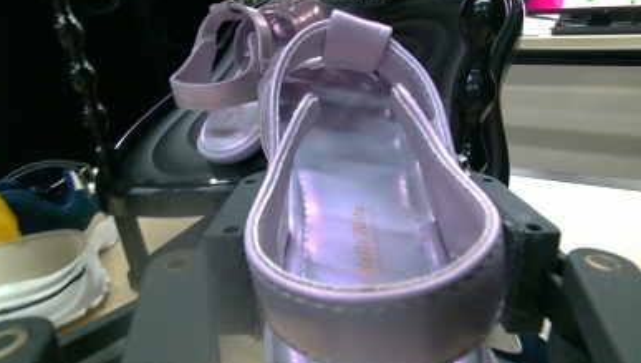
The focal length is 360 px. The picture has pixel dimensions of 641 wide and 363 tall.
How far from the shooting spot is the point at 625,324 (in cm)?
5.2

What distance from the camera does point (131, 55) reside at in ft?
4.295

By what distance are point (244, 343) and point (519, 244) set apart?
0.224 metres

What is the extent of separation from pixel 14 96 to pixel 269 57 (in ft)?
3.143

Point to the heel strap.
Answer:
(380, 300)

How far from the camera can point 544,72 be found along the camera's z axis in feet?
3.894

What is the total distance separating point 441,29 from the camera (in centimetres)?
29.7

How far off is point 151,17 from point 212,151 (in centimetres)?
128.5

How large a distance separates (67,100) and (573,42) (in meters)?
1.554

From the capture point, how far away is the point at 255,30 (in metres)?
0.237

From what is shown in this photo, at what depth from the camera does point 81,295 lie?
27.3 centimetres

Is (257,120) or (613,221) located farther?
(613,221)

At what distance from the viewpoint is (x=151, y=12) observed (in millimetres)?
1269

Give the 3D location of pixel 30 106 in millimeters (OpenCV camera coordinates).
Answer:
(-720, -186, 911)

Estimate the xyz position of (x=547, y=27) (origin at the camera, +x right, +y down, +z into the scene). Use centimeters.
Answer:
(88.3, -59.9, 134.9)

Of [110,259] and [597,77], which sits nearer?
[110,259]

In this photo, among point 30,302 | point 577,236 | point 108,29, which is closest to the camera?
point 30,302

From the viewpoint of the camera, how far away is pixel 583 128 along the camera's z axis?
3.936 feet
